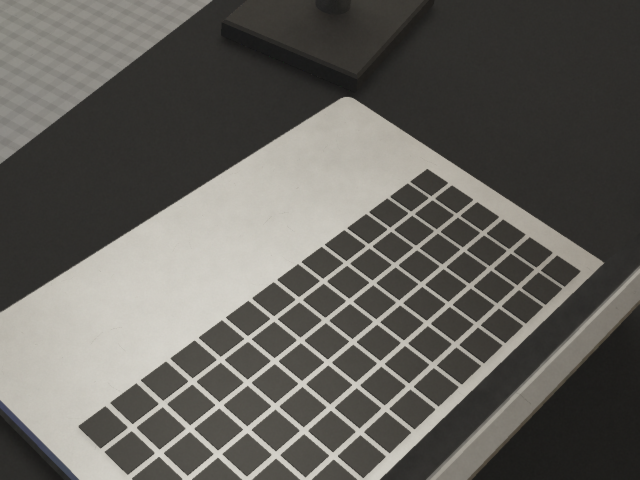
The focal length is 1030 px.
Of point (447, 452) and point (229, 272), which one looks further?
point (229, 272)

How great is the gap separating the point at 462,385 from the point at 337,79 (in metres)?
0.25

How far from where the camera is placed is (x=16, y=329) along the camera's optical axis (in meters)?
0.52

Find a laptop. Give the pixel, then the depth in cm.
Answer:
(310, 322), 53.6 cm

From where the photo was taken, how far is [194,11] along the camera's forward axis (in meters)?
2.18

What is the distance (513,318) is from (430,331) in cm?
4.8

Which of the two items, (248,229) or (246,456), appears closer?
(246,456)

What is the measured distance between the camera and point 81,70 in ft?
6.59

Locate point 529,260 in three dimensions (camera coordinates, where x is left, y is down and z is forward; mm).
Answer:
(-118, 12, 582)

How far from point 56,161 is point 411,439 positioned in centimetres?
27.5

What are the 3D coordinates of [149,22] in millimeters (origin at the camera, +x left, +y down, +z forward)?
(352, -449, 2136)

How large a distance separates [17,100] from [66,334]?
59.56 inches

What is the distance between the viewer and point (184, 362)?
51.1 cm

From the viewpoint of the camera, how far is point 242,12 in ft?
2.34

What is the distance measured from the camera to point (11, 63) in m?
2.00

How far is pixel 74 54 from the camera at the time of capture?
204.1cm

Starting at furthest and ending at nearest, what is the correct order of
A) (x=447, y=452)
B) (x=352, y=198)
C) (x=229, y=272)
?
(x=352, y=198) → (x=229, y=272) → (x=447, y=452)

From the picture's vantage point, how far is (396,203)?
60.4cm
